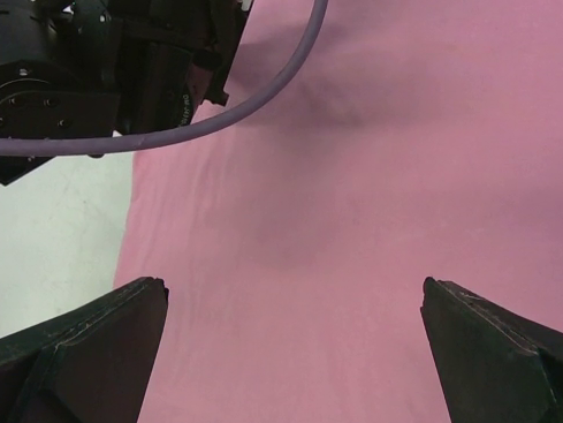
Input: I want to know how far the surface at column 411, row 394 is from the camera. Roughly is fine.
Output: Close to 11 in.
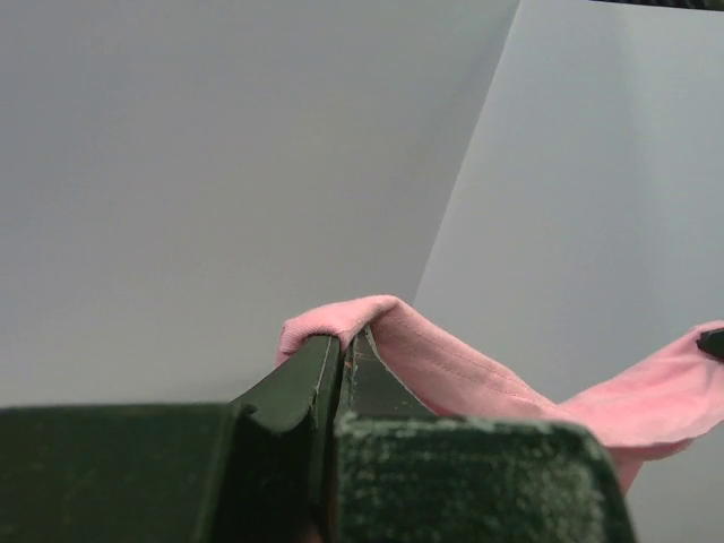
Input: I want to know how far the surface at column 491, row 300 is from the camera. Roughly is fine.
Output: Close to 40 in.
